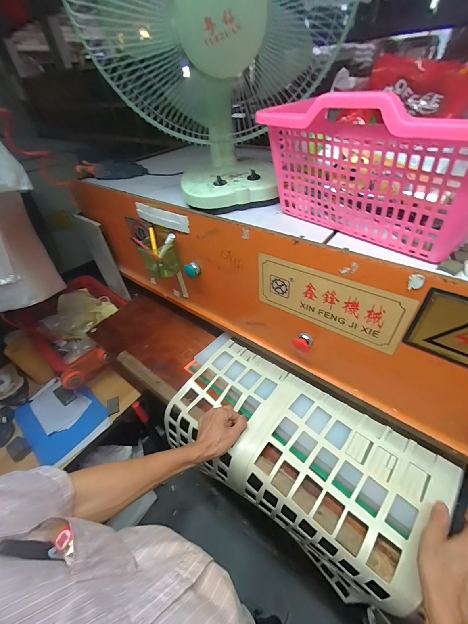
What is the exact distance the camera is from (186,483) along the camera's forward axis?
137.0 cm

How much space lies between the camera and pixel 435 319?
1.164ft

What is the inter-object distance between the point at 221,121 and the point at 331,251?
0.382 meters

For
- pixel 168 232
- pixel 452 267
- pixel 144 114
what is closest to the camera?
pixel 452 267

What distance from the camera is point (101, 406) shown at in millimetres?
932

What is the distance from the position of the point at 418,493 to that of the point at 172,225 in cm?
73.3

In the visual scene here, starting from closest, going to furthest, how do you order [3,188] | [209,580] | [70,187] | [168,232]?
[209,580]
[3,188]
[168,232]
[70,187]

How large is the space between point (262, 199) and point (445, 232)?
331 mm

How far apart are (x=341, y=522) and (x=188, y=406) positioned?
0.379 meters

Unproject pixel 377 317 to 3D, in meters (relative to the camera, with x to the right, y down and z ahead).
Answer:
(0.227, 0.008, 0.410)

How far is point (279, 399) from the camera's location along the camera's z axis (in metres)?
0.612

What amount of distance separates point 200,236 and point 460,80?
1.705 feet

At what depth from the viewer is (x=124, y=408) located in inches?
36.27

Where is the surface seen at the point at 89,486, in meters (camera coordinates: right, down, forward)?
(-0.219, 0.265, 0.391)

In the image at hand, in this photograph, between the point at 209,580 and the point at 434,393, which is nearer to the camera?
the point at 209,580

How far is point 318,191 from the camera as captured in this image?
0.422 m

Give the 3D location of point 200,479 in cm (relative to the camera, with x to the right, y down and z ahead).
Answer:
(-18.0, 89.3, 137.6)

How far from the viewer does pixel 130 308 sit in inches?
39.68

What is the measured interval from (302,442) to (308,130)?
560 mm

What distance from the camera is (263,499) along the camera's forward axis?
535 millimetres

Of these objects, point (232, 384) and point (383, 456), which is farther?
point (232, 384)

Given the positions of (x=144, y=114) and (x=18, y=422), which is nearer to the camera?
(x=144, y=114)

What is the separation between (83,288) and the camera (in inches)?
48.89
